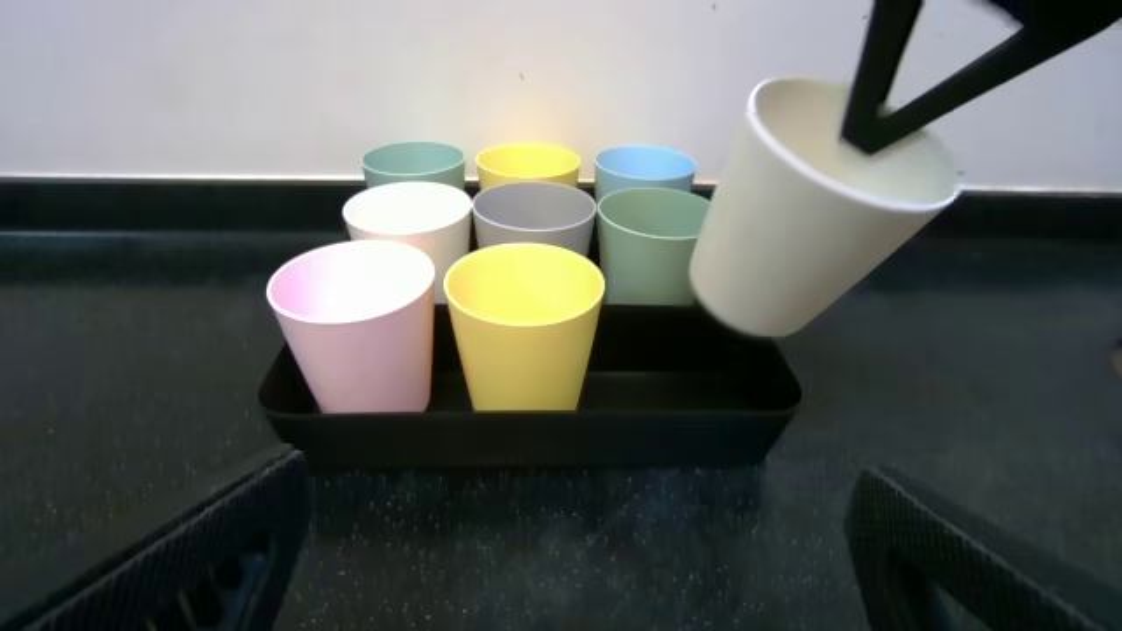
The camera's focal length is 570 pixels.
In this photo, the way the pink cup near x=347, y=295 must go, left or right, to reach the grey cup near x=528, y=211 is right.
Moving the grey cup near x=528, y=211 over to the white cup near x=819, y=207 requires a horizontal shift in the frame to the right.
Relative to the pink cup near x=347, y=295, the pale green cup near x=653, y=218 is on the right in the image.
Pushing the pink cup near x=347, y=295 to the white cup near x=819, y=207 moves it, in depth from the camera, closer
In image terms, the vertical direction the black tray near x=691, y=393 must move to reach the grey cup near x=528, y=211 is up.
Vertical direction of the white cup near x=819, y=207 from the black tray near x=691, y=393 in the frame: up
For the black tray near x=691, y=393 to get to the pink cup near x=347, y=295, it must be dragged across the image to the left.
